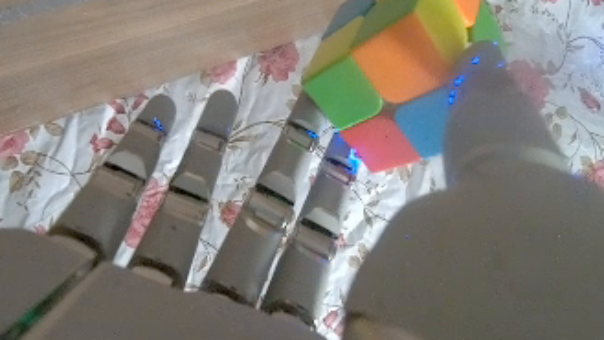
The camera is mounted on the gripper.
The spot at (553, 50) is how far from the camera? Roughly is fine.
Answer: Depth: 71 centimetres.
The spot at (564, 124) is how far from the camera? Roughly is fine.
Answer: Depth: 67 centimetres.
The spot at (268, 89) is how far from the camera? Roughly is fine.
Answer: Depth: 58 centimetres.
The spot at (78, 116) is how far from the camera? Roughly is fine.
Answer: Depth: 50 centimetres.
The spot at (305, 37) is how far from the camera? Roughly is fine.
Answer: Depth: 60 centimetres.
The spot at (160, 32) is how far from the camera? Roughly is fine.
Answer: Depth: 38 centimetres.
